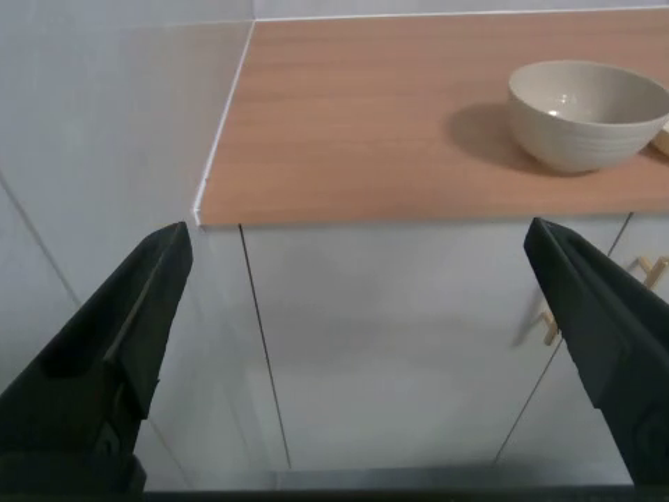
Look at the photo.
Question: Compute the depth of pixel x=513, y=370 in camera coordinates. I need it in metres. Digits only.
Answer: 0.543

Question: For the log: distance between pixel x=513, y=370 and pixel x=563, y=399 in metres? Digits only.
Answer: 0.115

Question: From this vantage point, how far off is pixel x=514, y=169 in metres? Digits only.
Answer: 0.389

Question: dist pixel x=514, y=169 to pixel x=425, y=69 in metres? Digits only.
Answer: 0.240

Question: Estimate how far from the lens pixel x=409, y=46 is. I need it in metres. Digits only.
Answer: 0.628

